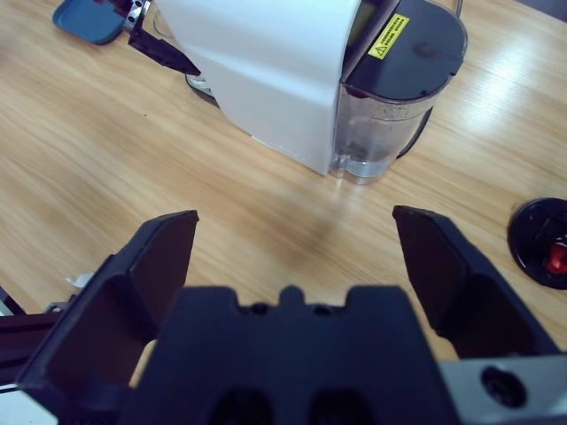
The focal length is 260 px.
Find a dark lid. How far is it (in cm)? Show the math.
Pixel: (426, 53)
Edges: (378, 35), (448, 79)
Size in the image = sqrt((448 - 378)^2 + (79 - 35)^2) = 83 px
Real size: about 6.4 cm
Depth = focal length * real size / size in the image = 260 * 6.4 / 83 = 20.0 cm
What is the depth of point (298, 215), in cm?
35.3
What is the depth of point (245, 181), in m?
0.372
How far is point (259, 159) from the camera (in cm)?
37.8
